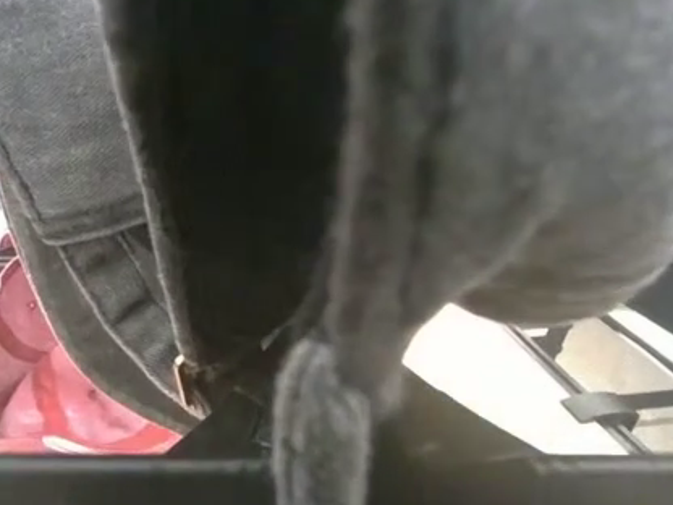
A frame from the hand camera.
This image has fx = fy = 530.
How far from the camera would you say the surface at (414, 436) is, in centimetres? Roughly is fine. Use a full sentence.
The distance from the camera to the surface at (414, 436) is 6 centimetres.

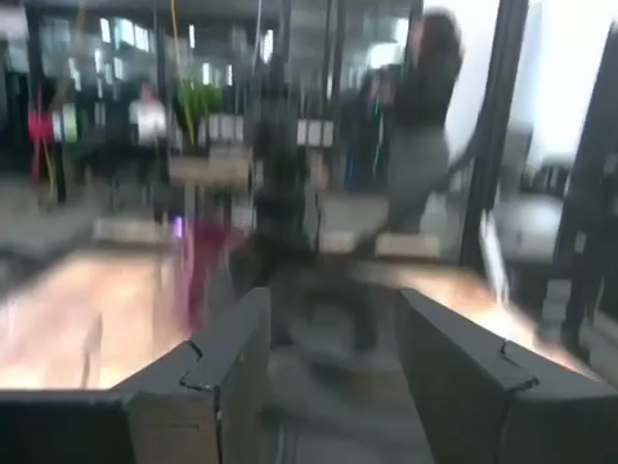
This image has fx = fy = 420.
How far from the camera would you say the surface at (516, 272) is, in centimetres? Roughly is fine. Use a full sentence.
The distance from the camera to the surface at (516, 272) is 79 centimetres.

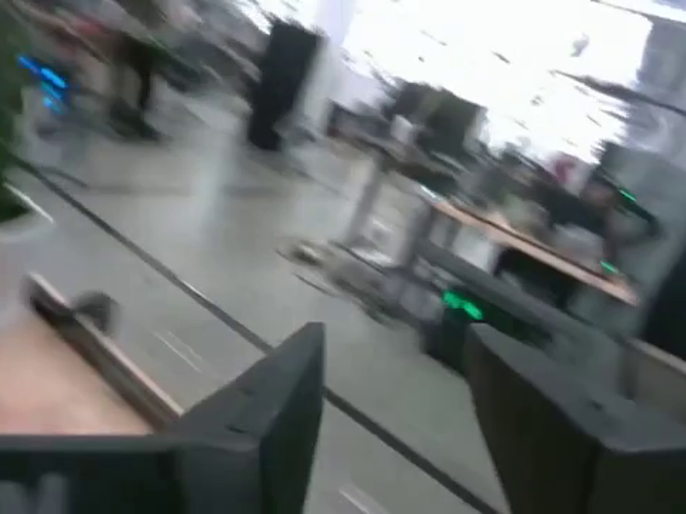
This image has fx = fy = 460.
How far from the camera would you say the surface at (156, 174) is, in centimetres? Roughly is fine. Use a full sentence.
The distance from the camera to the surface at (156, 174) is 394 centimetres.

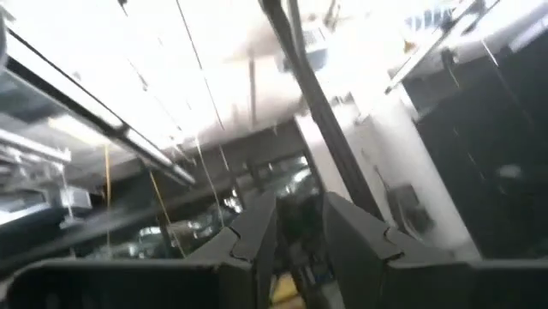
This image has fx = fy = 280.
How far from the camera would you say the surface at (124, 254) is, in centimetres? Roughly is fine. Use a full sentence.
The distance from the camera to the surface at (124, 254) is 416 centimetres.

